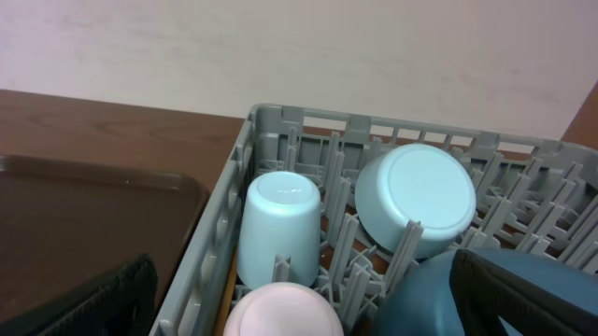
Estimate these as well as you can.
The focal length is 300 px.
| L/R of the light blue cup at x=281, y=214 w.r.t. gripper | left |
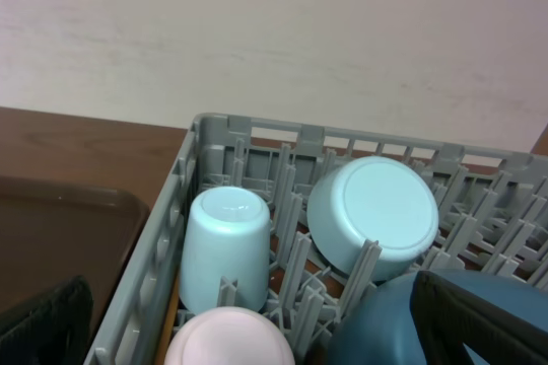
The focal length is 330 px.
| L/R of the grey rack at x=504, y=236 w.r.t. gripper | right |
